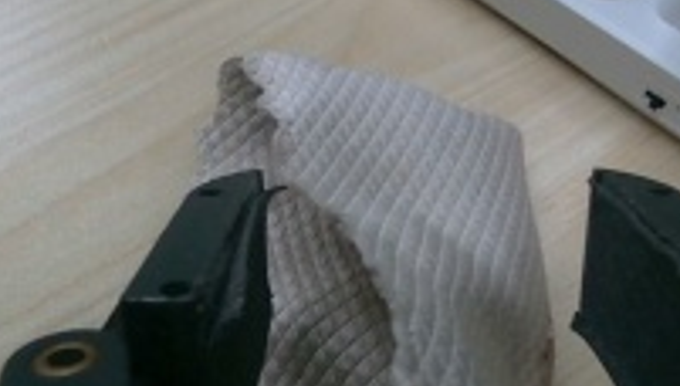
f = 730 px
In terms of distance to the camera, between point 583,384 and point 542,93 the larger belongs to point 542,93.
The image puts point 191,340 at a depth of 71 mm.
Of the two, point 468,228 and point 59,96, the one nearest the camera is point 468,228.
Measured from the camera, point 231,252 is 82 mm away.
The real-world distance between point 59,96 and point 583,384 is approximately 134 mm.
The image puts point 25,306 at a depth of 144 mm.
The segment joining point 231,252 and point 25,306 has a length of 80 mm.
